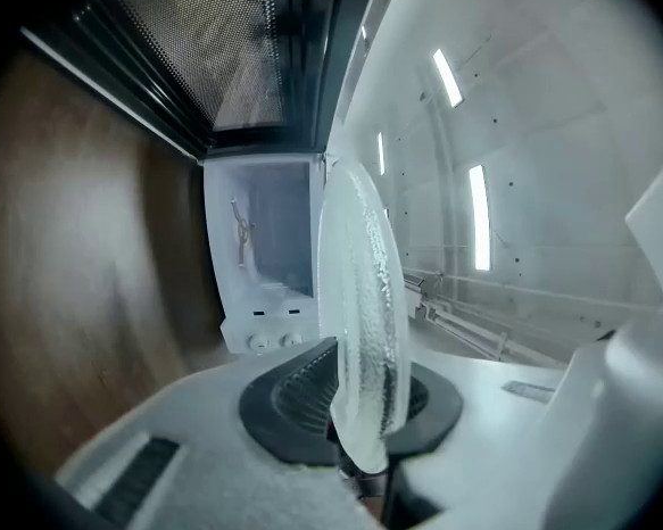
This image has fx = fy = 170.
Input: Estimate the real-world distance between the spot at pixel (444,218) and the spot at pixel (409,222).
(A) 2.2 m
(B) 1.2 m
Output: B
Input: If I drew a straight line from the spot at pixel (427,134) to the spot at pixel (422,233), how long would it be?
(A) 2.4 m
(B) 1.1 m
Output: A
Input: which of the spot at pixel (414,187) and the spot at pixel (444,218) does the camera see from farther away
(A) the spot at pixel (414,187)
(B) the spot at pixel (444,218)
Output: A
